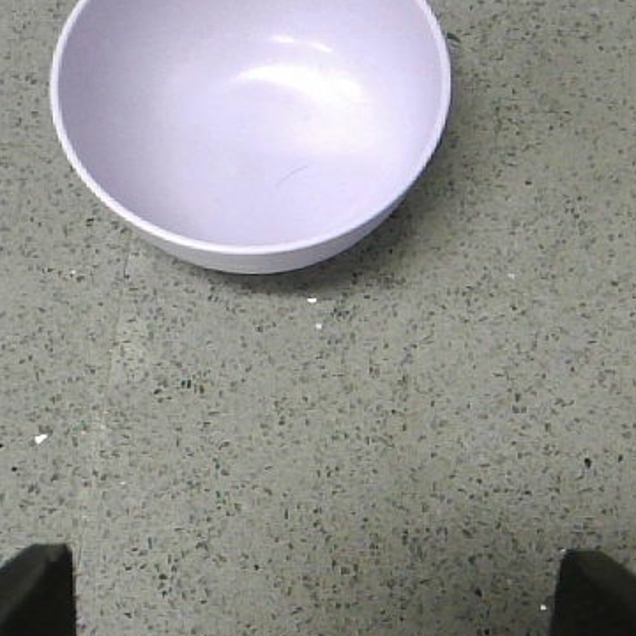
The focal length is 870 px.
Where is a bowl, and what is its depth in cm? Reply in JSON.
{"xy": [253, 121], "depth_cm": 34.4}
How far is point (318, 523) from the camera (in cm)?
30.2
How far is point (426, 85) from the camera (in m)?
0.30
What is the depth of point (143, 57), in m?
0.33
